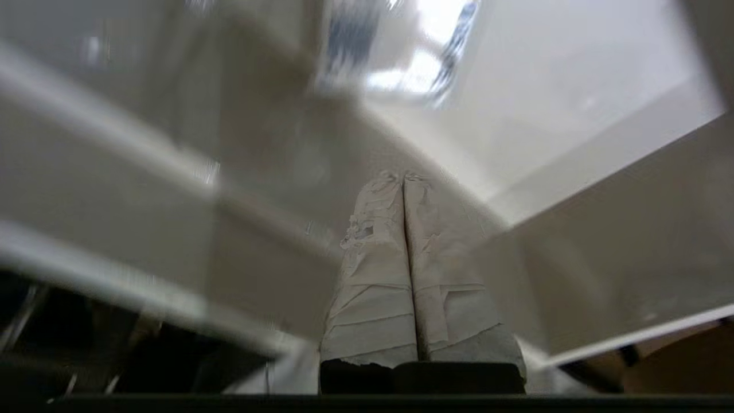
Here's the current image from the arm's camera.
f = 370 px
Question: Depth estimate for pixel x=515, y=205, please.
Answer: 400 mm

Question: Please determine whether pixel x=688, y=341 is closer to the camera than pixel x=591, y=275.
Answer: no

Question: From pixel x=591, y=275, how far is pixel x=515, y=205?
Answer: 99 mm

